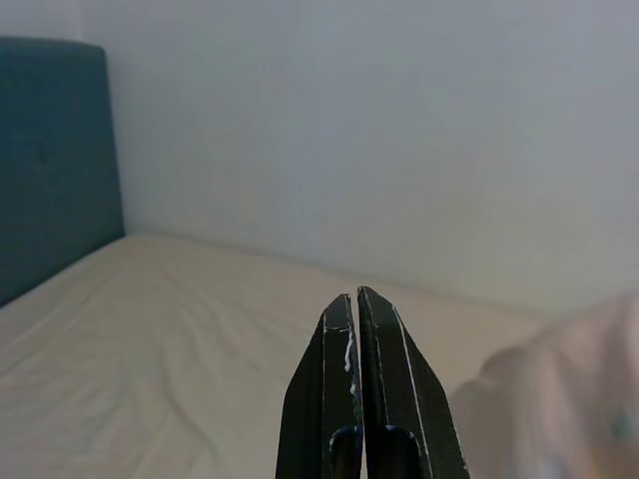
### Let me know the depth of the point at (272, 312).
81.1 cm

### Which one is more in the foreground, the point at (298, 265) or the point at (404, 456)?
the point at (404, 456)

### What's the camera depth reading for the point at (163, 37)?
83.5 cm

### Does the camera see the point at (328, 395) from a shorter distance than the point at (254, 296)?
yes

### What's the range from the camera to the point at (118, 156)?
94.7 cm

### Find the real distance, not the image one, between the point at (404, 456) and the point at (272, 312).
76.1 cm

